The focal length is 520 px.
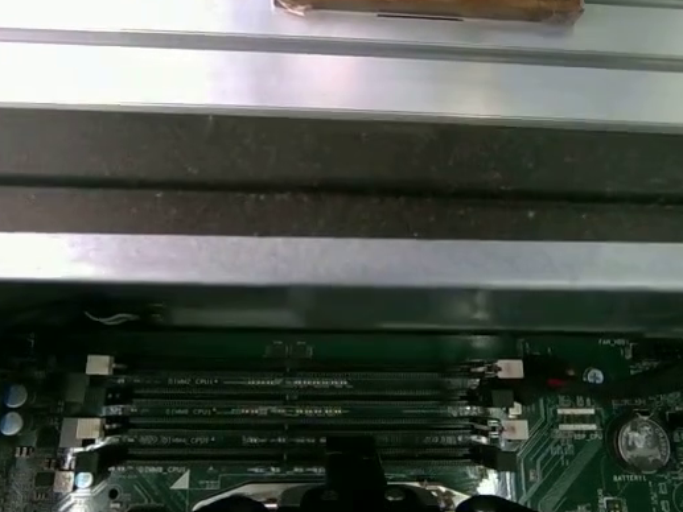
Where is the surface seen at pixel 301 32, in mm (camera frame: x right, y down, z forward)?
(-20, -111, 256)

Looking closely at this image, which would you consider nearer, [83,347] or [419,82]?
[83,347]

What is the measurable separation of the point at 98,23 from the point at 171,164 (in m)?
0.24

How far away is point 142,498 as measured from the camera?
18.2cm

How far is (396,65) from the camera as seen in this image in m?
0.26

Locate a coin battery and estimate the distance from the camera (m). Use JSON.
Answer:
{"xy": [640, 444], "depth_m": 0.196}

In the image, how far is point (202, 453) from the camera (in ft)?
0.61

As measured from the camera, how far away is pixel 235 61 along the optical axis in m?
0.25

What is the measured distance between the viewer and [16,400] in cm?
17.9

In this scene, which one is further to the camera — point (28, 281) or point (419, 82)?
point (419, 82)

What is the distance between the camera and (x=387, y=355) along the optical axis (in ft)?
0.66

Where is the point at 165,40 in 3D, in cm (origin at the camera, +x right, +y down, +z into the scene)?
(-8.6, -10.6, 25.0)

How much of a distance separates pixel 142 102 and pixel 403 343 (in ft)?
0.54

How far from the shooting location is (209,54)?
25.0 cm

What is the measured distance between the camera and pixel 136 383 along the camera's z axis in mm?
188

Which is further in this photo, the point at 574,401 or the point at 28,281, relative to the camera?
the point at 574,401

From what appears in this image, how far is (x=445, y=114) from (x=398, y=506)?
19.7 centimetres

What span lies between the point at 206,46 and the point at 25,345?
157 mm
